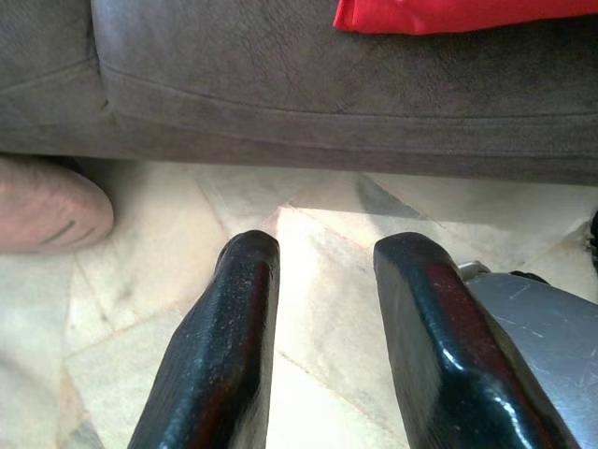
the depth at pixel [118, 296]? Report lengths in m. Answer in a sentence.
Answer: Pixel [118, 296] has a depth from the camera of 0.716 m.
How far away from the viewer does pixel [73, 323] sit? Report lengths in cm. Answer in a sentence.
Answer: Pixel [73, 323] lies at roughly 74.1 cm from the camera.
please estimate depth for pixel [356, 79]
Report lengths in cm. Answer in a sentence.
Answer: From where the picture was taken, pixel [356, 79] is about 22.8 cm away.
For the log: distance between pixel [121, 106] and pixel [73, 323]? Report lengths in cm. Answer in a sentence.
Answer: Measured point to point, pixel [121, 106] and pixel [73, 323] are 61.5 cm apart.
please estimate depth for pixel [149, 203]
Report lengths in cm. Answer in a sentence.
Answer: The camera sees pixel [149, 203] at a depth of 70.7 cm.
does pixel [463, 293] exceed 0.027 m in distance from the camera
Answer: yes
